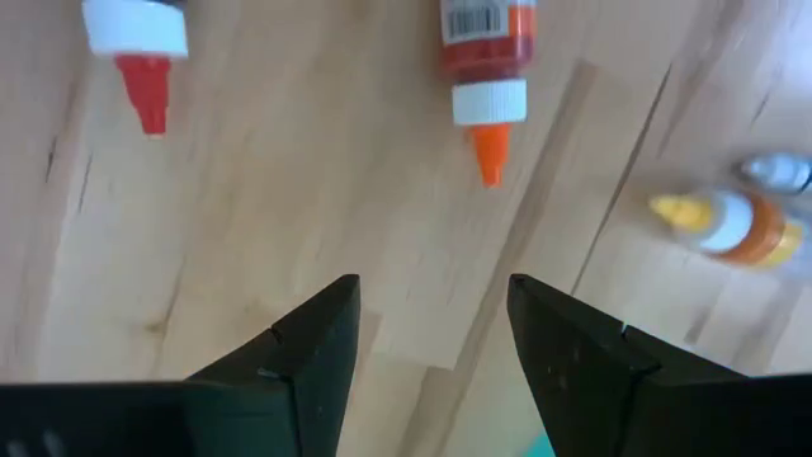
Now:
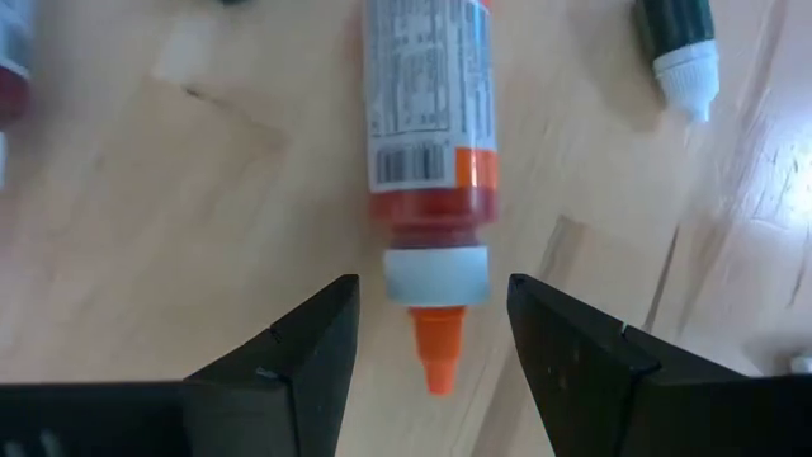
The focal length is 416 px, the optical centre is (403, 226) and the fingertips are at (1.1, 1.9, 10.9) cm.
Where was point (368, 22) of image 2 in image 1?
out of view
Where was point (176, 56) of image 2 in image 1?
out of view
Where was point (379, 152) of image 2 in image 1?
[452, 12]
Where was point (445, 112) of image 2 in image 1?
out of view
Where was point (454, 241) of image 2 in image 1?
[503, 76]
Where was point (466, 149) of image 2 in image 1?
[514, 6]
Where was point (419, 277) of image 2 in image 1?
[477, 103]
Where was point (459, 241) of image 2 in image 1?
[507, 76]
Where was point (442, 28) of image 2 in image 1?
out of view
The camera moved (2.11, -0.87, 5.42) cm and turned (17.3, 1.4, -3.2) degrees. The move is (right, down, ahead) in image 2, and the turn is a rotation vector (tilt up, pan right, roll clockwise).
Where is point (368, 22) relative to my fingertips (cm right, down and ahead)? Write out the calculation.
In image 1: out of view, so can't triangulate
Depth by eye ≈ 10.6 cm
Right of the camera = (x - centre x) · depth / focal length = (368 - 403) · 10.6 / 416 = -0.9 cm
Down from the camera = (y - centre y) · depth / focal length = (22 - 226) · 10.6 / 416 = -5.2 cm
Offset = (right, down, depth) - fingertips = (-0.9, -5.2, 10.6) - (1.1, 1.9, 10.9) = (-2.0, -7.1, -0.3) cm
If I closed now, would that point be between the fingertips? no
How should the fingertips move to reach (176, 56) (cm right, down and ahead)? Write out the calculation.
In image 1: out of view, so can't triangulate
Depth by eye ≈ 11.8 cm
Right of the camera = (x - centre x) · depth / focal length = (176 - 403) · 11.8 / 416 = -6.4 cm
Down from the camera = (y - centre y) · depth / focal length = (56 - 226) · 11.8 / 416 = -4.8 cm
Offset = (right, down, depth) - fingertips = (-6.4, -4.8, 11.8) - (1.1, 1.9, 10.9) = (-7.5, -6.7, 0.9) cm
If I closed now, would that point be between the fingertips? no
